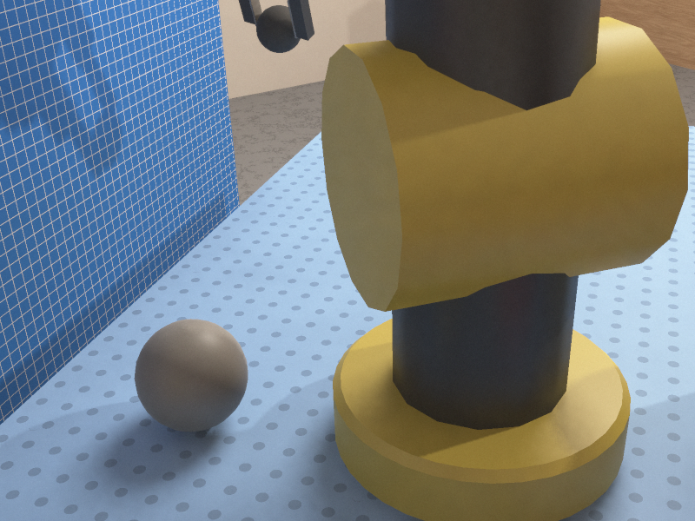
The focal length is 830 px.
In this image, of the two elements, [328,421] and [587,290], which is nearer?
[328,421]

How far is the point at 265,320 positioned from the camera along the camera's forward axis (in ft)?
1.72

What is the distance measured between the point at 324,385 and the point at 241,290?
124 millimetres

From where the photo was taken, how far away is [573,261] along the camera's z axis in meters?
0.33

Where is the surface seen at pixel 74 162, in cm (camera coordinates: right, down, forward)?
(-23.7, -8.5, 72.5)

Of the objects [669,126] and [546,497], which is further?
[546,497]

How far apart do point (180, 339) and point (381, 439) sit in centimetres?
11.2

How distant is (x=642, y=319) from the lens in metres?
0.51

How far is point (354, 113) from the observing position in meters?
0.33

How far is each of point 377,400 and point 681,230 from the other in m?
0.34

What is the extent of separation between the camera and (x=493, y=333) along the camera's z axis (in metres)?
0.35

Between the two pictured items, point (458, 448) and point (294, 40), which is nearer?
point (458, 448)

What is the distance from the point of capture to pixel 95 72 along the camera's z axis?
737 millimetres

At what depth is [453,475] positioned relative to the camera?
0.35 metres

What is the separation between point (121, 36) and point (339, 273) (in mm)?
352

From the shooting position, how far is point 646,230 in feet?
1.08

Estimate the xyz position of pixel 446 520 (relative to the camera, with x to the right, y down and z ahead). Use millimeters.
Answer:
(42, 112, 359)

